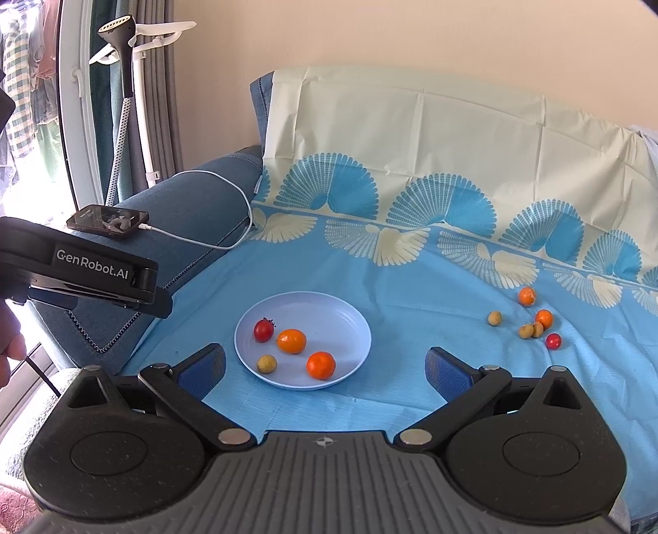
what is distance of the spot at 515,269 to the camera
Answer in metres.
Roughly 0.606 m from the viewpoint.
Let me check the distance from the spot at 544,246 to the spot at 515,269. Answer in metres.
roughly 0.122 m
need distance the spot at 406,314 to the spot at 484,238
Answer in metres.
I get 0.304 m.
From this vantage point, how far off is the spot at 181,219, in metres?
About 0.509 m.
